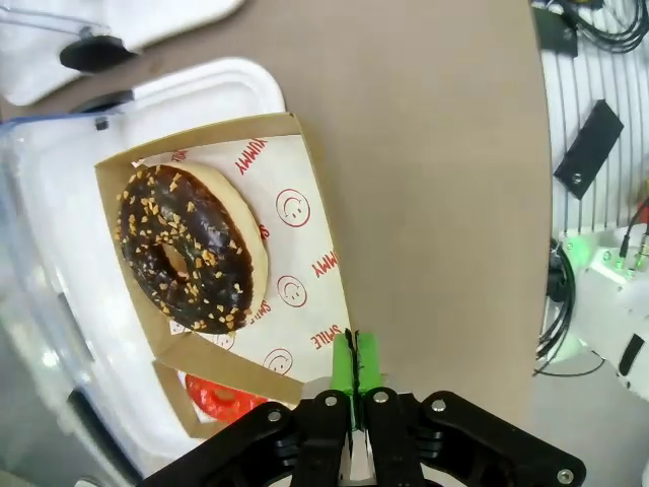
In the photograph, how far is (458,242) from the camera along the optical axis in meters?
0.341

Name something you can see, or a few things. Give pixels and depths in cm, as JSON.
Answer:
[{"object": "donut", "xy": [188, 248], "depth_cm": 14.9}]

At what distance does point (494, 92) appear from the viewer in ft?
0.950

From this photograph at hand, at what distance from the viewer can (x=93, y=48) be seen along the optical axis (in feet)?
0.740

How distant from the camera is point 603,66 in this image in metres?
0.388

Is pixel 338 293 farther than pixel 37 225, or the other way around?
pixel 37 225

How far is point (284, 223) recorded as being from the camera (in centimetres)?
16.0

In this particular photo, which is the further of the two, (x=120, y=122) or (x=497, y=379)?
(x=497, y=379)

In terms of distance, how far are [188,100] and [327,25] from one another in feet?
0.446

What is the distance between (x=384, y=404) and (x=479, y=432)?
0.096 feet

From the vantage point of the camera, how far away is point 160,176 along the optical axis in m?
0.145

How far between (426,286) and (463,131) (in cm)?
15.5

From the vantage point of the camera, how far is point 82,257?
1.149 feet

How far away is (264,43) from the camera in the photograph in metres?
0.279

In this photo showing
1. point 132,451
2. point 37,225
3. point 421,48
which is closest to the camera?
point 421,48

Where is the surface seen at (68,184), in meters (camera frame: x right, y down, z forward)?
(-0.271, -0.068, 0.321)

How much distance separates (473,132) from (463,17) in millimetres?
108

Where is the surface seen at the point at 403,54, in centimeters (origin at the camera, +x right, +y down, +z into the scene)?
(6.8, -16.7, 28.1)
